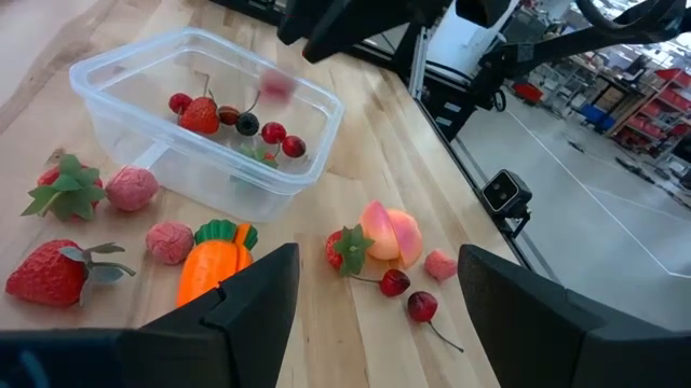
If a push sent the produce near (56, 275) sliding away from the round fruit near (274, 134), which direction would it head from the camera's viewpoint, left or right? left
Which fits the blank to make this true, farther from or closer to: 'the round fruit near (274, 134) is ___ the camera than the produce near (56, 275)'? farther from
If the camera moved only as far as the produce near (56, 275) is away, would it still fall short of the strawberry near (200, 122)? yes
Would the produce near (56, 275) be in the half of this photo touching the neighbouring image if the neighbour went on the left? yes
